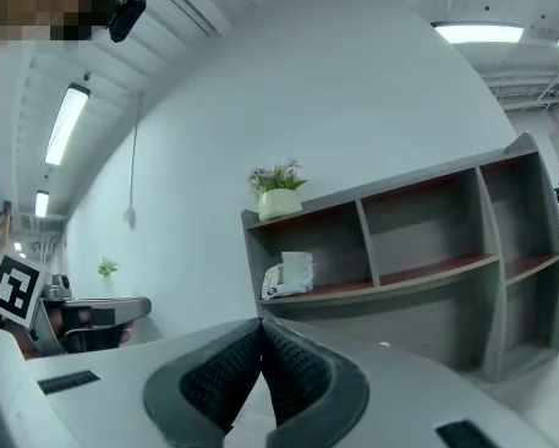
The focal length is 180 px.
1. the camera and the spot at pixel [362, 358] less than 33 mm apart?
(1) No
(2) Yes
(1)
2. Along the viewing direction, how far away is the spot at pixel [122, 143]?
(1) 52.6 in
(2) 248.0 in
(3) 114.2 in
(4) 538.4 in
(1)
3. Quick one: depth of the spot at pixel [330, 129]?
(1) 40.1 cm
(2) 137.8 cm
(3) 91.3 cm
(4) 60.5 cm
(4)
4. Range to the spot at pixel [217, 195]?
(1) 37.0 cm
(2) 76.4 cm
(2)
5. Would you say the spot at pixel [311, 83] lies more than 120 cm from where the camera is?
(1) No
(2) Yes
(1)
